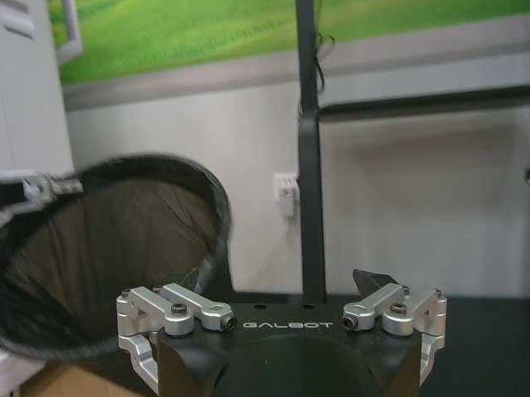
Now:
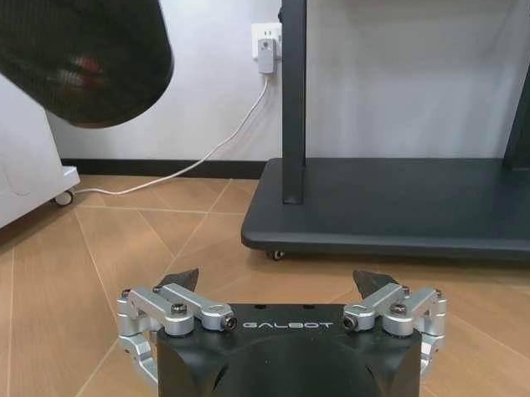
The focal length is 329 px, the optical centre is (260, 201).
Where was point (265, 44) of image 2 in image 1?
[286, 192]
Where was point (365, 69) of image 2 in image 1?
[379, 213]
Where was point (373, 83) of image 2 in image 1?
[388, 225]
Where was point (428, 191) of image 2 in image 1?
[454, 346]
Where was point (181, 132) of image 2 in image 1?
hidden
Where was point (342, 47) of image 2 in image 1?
[355, 194]
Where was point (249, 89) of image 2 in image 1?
[271, 228]
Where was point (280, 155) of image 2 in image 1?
[300, 289]
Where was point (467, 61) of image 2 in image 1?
[476, 207]
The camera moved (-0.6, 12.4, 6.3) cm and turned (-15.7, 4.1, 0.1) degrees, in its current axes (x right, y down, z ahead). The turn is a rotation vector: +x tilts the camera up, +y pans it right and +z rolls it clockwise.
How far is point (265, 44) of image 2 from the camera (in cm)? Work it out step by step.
Same point in image 1: (286, 192)
Lens distortion: small
With the camera's turn undone = (286, 192) rotated by (15.7, -4.1, -0.1) degrees = (263, 99)
Disparity in y = 99 − 44 = 55 px
Pixels from centre = 99 − 201 = -102 px
Depth = (focal length × move down − pixels from centre × move ahead) ÷ disparity = (329 × 12.4 − (-102) × 6.3) ÷ 55 = (4079.6 − (-642.6)) ÷ 55 = 4722.2 ÷ 55 = 85.9 cm
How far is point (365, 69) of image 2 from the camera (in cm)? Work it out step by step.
Same point in image 1: (379, 213)
Lens distortion: small
With the camera's turn undone = (379, 213) rotated by (15.7, -4.1, -0.1) degrees = (356, 122)
Disparity in y = 122 − 69 = 53 px
Pixels from centre = 122 − 201 = -79 px
Depth = (focal length × move down − pixels from centre × move ahead) ÷ disparity = (329 × 12.4 − (-79) × 6.3) ÷ 53 = (4079.6 − (-497.7)) ÷ 53 = 4577.3 ÷ 53 = 86.4 cm
